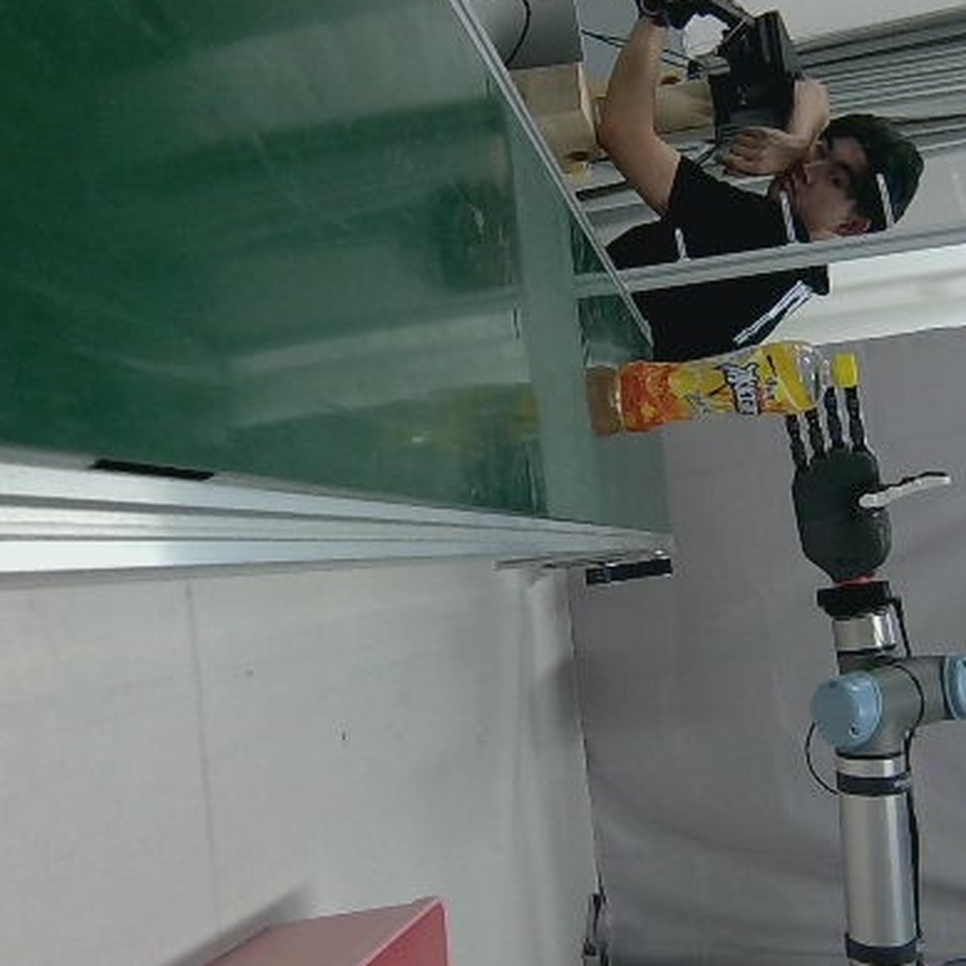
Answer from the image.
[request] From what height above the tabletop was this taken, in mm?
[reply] The camera is at 115 mm.
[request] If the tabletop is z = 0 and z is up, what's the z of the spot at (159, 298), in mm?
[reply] Its height is 0 mm.
